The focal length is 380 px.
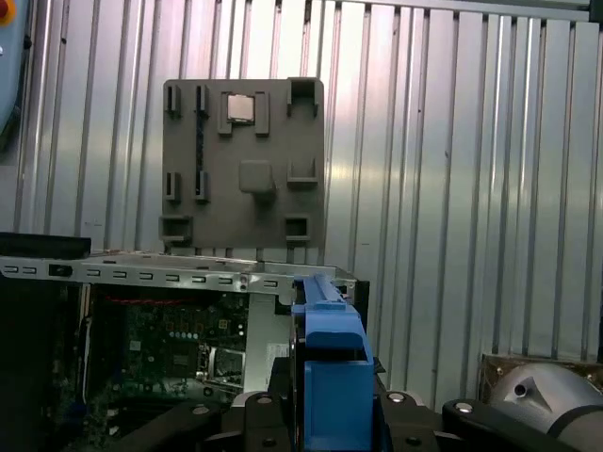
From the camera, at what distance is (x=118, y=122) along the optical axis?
0.492m

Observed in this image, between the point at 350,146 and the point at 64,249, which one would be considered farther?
the point at 350,146

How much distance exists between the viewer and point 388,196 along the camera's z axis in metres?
0.494

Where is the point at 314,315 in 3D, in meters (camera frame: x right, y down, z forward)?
(0.005, 0.029, 0.127)

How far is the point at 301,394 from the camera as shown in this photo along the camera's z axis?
0.119m

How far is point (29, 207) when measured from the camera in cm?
48.4

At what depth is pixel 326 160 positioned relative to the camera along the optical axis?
1.621 feet

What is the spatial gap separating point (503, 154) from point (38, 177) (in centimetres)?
61.8

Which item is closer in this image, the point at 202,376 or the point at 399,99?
the point at 202,376

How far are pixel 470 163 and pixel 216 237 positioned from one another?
0.350 metres

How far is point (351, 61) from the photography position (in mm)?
497

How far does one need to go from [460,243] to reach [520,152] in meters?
0.149

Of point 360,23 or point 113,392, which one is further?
point 360,23

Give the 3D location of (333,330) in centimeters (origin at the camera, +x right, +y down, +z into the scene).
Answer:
(1.1, 3.2, 11.9)

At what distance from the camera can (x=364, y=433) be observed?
113 millimetres

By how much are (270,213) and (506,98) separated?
13.91 inches

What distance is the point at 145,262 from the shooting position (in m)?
0.350

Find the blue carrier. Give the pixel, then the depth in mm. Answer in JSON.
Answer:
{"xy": [331, 367], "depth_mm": 115}
